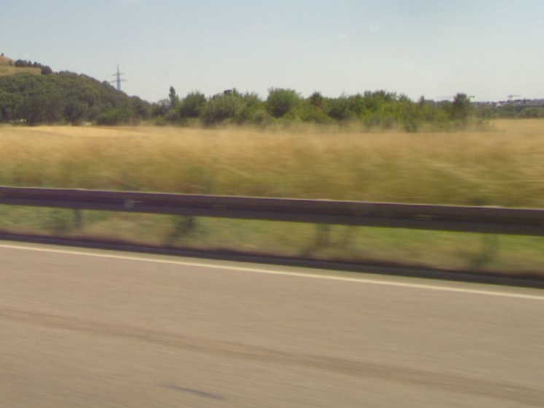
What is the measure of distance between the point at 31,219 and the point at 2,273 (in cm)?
374

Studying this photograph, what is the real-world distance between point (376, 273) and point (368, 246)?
0.88m

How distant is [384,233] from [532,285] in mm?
2496

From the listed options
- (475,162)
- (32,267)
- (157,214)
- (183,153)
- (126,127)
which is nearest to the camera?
(32,267)

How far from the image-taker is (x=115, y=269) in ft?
28.9

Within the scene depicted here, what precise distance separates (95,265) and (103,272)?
0.48 metres

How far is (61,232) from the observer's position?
11.1m

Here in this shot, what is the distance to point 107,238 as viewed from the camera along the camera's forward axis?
1065 cm

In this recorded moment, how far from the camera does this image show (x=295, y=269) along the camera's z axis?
30.7 feet

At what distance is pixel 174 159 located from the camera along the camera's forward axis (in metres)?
14.5

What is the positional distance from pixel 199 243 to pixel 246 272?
1568 millimetres

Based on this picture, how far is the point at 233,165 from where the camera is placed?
45.7ft

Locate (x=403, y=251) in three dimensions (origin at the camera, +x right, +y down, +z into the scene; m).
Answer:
(1.63, 0.56, 10.06)

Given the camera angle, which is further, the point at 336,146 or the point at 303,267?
the point at 336,146

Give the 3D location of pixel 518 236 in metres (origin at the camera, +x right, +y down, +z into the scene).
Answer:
(2.69, 0.32, 9.01)

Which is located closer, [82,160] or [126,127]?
[82,160]

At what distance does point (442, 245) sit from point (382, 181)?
3.39 m

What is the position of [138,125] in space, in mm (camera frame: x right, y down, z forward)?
(-3184, -1797, 17070)

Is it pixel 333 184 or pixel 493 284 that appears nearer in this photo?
pixel 493 284

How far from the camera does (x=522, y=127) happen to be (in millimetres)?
14480

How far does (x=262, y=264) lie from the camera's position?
379 inches

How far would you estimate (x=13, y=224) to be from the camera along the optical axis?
1153 cm

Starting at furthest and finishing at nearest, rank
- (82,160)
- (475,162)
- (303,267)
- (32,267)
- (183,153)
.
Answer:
(82,160)
(183,153)
(475,162)
(303,267)
(32,267)
